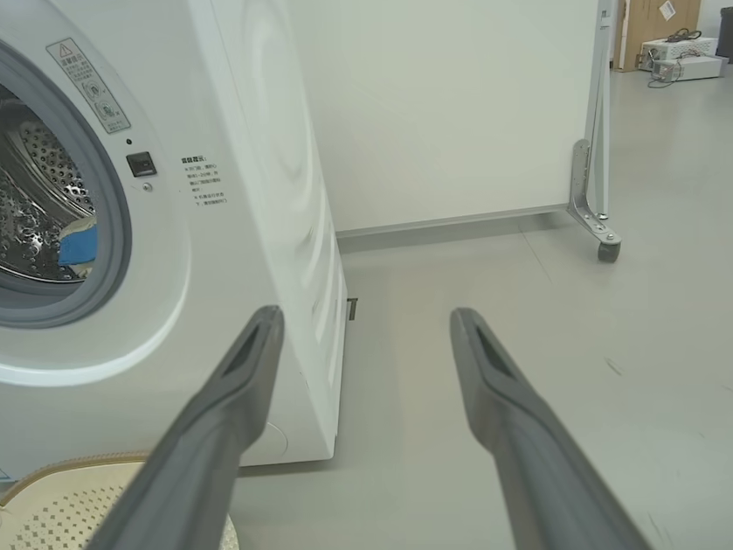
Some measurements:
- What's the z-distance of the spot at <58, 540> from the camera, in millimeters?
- 496 millimeters.
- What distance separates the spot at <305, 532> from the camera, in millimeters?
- 532 millimeters.
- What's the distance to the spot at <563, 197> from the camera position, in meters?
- 1.08 meters.
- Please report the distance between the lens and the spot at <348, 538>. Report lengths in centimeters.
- 52 centimeters.
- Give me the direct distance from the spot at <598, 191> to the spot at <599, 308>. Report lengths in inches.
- 14 inches.
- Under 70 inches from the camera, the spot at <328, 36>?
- Yep.
